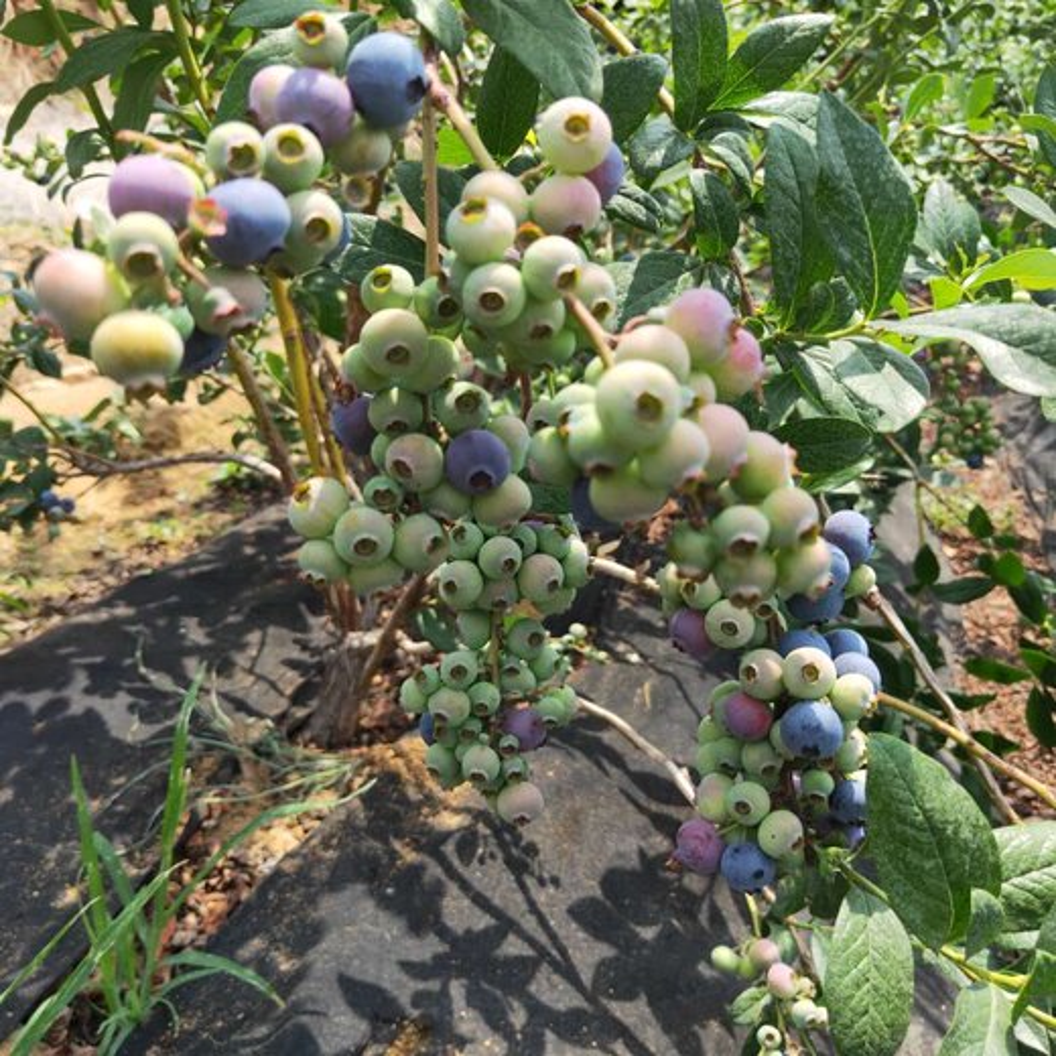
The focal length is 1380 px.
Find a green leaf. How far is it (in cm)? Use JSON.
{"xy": [864, 206], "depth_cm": 31.5}
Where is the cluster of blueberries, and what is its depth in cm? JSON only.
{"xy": [232, 208], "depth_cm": 21.1}
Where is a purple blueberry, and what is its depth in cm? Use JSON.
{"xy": [386, 78], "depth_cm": 23.3}
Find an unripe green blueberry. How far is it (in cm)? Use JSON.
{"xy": [654, 350], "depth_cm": 21.5}
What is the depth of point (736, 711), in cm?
34.5
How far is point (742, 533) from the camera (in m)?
0.221
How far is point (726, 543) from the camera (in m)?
0.224
